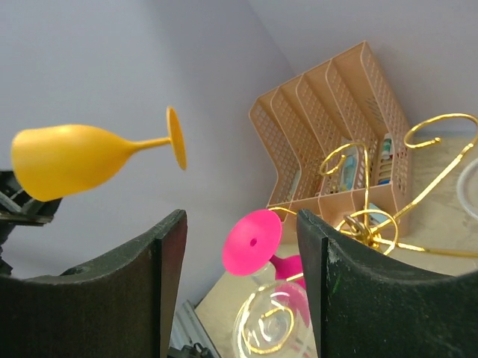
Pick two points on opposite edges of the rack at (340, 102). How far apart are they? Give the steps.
Physical size ~ 36.0 cm
Opposite edges: (265, 149), (407, 122)
Size in the image = sqrt((407 - 265)**2 + (149 - 122)**2) = 145 px
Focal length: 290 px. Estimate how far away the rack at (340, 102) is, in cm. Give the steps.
Depth = focal length * physical size / size in the image = 290 * 36.0 / 145 = 72.0 cm
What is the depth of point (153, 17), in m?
0.713
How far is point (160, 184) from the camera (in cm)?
78.6
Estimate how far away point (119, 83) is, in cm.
70.7
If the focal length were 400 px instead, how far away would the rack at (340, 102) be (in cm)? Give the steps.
Depth = focal length * physical size / size in the image = 400 * 36.0 / 145 = 99.3 cm
